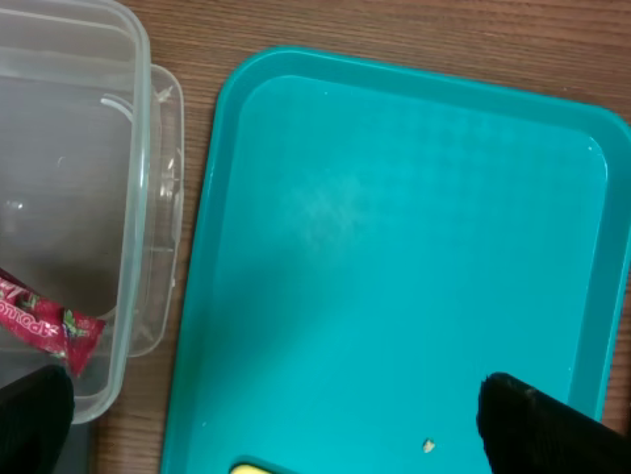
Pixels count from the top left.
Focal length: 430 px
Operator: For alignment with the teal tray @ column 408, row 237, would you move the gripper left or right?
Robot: I'd say right.
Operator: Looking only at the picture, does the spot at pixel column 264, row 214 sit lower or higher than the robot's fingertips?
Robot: The spot at pixel column 264, row 214 is higher in the picture.
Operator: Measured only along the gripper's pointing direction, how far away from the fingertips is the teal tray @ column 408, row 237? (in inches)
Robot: Around 7.9 in forward.
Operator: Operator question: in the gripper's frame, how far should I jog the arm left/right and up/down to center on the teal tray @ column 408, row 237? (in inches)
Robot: You'd move 3.6 in right and 2.4 in down.
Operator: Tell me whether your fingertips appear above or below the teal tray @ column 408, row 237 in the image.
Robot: In the image, the fingertips are below the teal tray @ column 408, row 237.
